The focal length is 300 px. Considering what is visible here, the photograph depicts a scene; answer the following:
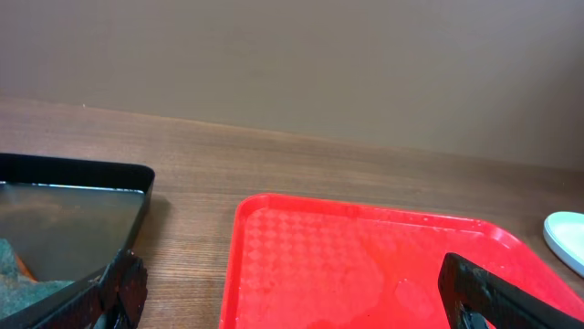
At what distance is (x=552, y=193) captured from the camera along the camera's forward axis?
2.110 ft

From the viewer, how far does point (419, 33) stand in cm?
55.5

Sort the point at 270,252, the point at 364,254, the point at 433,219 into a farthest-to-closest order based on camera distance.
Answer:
the point at 433,219 → the point at 364,254 → the point at 270,252

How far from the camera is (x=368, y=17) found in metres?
0.53

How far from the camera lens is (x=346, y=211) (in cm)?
41.1

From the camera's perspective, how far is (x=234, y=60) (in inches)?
21.05

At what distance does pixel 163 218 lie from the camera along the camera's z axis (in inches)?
13.45

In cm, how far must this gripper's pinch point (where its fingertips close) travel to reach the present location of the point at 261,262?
23.2

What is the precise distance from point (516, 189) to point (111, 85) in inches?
32.53

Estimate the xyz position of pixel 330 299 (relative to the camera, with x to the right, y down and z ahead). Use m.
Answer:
(0.038, 0.133, 0.293)

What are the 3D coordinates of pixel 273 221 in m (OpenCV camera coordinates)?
(-0.024, 0.071, 0.374)

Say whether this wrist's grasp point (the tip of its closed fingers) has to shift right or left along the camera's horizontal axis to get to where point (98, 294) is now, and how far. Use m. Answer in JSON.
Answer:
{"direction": "left", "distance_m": 0.048}

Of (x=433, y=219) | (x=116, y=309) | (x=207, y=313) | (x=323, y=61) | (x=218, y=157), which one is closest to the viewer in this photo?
(x=116, y=309)

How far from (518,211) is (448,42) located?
0.34m

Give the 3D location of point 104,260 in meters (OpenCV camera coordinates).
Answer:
(-0.176, 0.089, 0.275)

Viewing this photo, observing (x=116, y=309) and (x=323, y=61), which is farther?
(x=323, y=61)

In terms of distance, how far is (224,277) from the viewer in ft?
0.96

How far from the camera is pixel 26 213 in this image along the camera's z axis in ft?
0.99

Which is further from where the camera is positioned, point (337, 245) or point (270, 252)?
point (337, 245)

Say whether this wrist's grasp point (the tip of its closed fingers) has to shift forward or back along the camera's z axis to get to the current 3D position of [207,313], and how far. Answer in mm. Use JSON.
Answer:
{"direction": "forward", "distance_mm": 160}

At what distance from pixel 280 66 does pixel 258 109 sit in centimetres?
9.4

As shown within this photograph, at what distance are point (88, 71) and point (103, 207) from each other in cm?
31.0

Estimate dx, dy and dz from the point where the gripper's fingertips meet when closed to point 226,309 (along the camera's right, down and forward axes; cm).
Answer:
(-5.4, 8.7, 15.2)

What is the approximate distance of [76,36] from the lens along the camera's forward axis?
47.8 centimetres

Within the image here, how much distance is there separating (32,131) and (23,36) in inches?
6.46

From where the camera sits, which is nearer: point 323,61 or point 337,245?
point 337,245

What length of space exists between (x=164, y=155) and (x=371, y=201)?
1.081 ft
